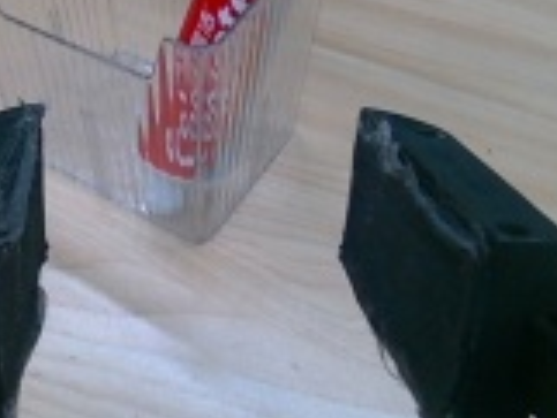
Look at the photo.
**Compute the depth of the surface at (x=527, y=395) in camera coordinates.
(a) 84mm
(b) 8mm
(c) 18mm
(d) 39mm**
(a) 84mm

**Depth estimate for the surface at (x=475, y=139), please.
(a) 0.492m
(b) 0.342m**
(b) 0.342m

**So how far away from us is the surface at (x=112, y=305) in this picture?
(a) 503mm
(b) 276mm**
(b) 276mm

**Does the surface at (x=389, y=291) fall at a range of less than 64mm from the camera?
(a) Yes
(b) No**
(b) No

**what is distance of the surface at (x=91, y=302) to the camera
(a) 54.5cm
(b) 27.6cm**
(b) 27.6cm

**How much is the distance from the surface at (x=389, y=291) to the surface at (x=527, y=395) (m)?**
0.020m

